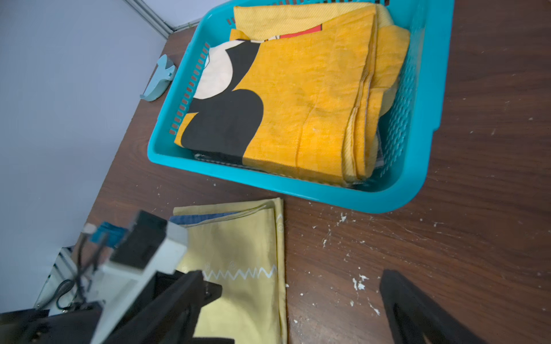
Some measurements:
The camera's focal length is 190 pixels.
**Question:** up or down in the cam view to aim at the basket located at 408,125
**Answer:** up

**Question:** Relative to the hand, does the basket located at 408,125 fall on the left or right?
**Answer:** right

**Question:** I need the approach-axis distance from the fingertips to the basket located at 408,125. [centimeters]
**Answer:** approx. 8.6 cm

